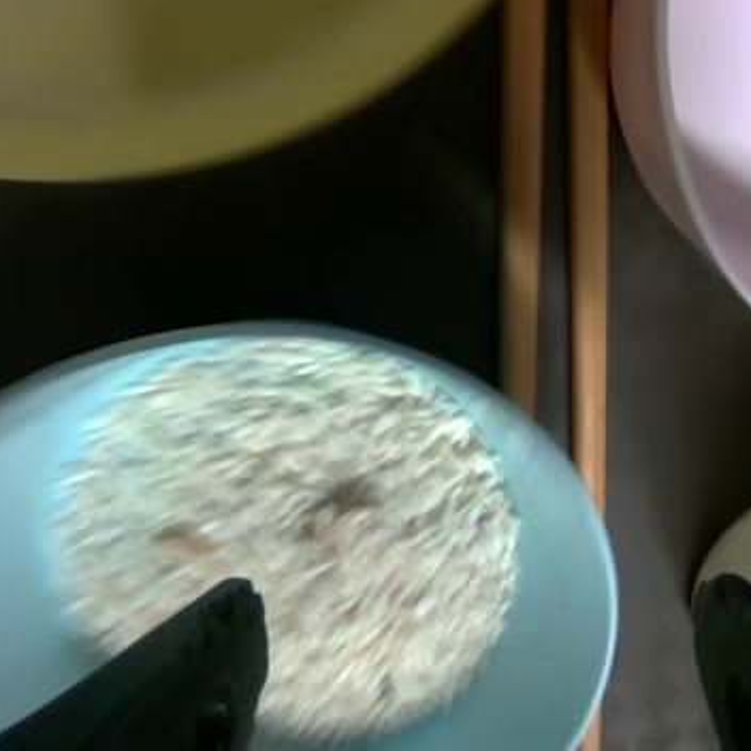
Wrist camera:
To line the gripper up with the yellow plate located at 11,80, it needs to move 78 mm left.
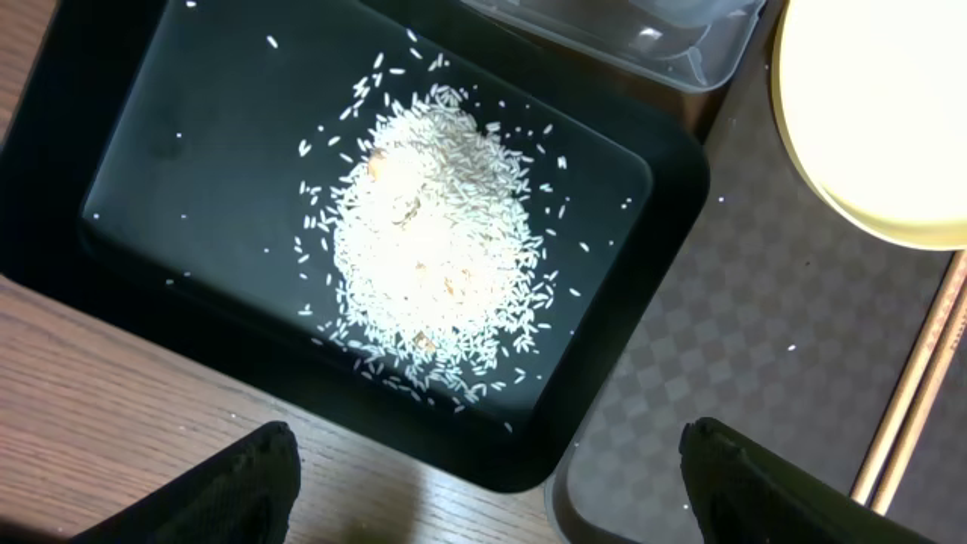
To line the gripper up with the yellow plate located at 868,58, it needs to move 193 mm right.
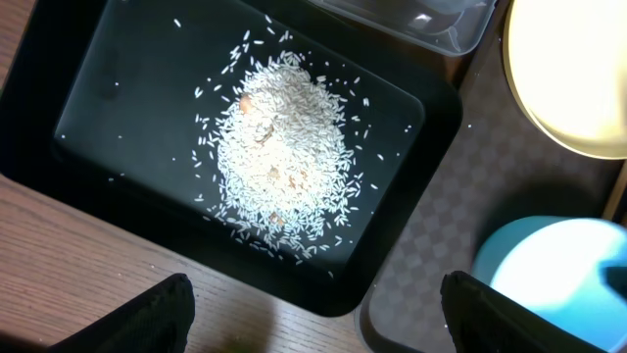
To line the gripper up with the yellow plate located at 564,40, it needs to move 194 mm right.
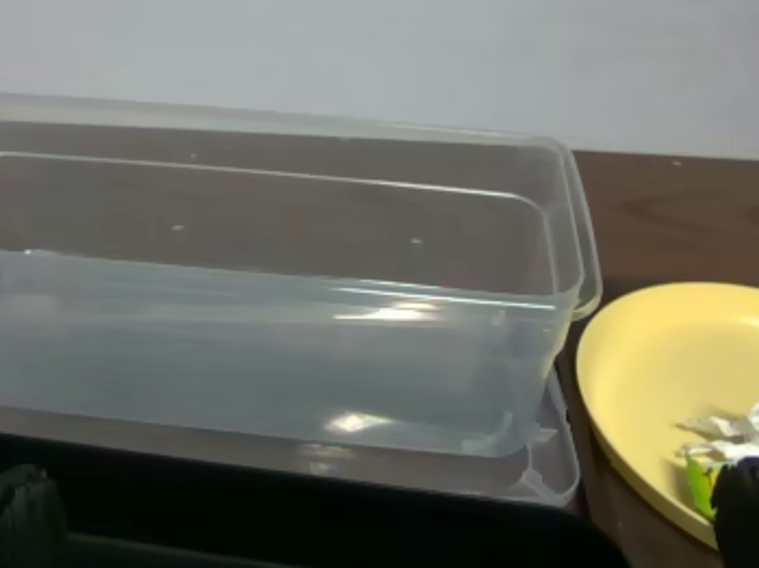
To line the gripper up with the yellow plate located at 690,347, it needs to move 163 mm right.
